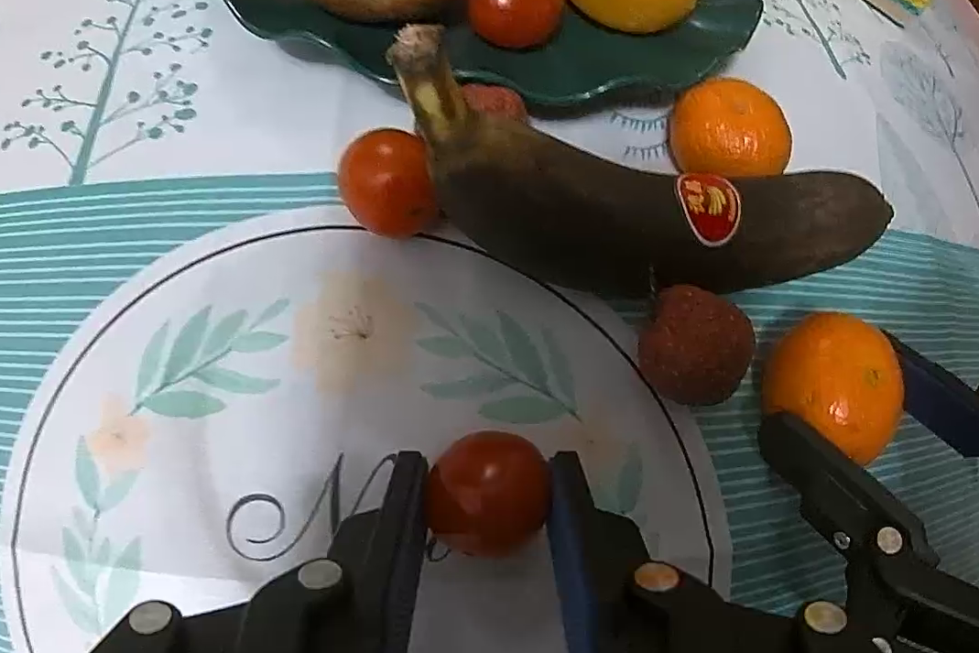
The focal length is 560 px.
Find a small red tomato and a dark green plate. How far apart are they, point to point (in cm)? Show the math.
Small red tomato: at (488, 493), depth ≈ 10.9 cm
Dark green plate: at (718, 18), depth ≈ 18.3 cm
Gap in the image plane ≈ 18.0 cm
Depth gap = 18.3 - 10.9 = 7.4 cm
Distance = sqrt(gap in the image plane^2 + depth gap^2) = sqrt(18.0^2 + 7.4^2) = 19.5 cm
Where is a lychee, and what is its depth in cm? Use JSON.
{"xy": [693, 343], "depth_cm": 12.8}
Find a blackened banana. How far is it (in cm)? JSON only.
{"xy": [626, 220], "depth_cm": 12.7}
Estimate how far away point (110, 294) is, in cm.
13.3
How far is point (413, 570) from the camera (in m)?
0.10
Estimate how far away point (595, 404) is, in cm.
14.6
